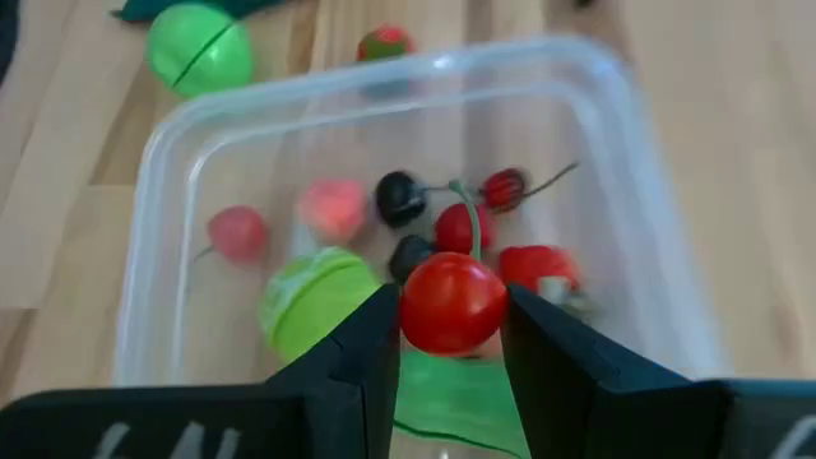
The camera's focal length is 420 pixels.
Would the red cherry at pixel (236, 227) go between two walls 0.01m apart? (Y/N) N.
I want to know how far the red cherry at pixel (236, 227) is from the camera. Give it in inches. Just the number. 7.7
